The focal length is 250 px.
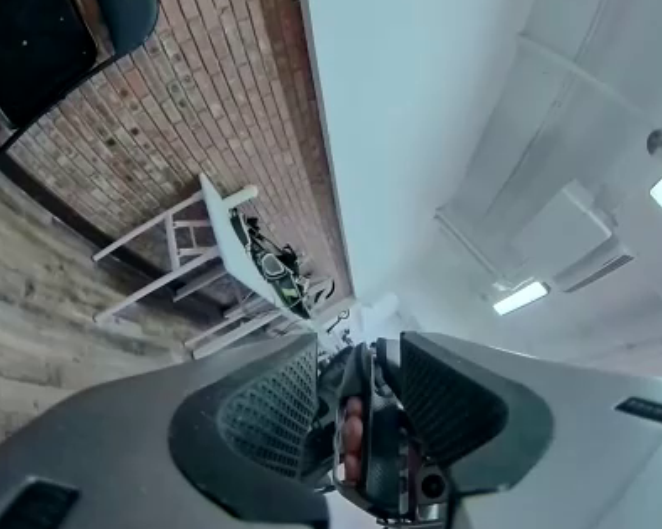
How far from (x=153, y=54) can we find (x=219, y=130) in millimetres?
436

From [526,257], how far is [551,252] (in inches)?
12.36

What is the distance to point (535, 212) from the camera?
2014mm

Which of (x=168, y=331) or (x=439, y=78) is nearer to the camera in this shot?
(x=439, y=78)

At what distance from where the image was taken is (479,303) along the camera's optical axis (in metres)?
3.483

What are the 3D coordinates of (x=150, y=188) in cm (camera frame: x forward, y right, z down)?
(108.6, -89.1, -32.9)

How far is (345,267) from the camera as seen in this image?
3235 millimetres

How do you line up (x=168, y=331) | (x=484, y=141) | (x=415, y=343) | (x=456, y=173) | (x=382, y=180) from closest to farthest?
(x=415, y=343)
(x=168, y=331)
(x=382, y=180)
(x=484, y=141)
(x=456, y=173)

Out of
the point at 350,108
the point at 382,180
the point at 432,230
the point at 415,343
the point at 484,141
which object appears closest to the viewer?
the point at 415,343

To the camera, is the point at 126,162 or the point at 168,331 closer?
the point at 126,162

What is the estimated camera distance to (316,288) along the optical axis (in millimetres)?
2677

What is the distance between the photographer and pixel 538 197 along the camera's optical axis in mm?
1895

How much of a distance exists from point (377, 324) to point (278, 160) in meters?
4.344

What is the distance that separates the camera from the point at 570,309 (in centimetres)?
226.4

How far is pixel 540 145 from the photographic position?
61.80 inches

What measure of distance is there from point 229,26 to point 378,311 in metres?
4.903

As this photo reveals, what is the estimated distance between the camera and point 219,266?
1842mm

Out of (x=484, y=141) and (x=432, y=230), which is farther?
(x=432, y=230)

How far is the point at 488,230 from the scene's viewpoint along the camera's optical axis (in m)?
2.783

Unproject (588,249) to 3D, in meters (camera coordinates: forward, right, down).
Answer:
(1.370, 1.910, -0.012)

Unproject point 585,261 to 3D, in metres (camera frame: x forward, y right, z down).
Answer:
(1.501, 2.030, 0.080)

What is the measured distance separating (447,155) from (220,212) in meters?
1.919

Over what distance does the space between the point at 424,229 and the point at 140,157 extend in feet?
10.427
